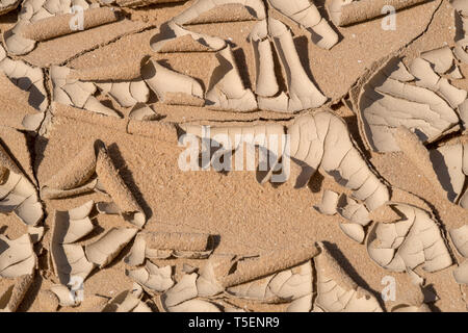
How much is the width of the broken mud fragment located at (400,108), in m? 0.076
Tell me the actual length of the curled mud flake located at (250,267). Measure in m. 0.094
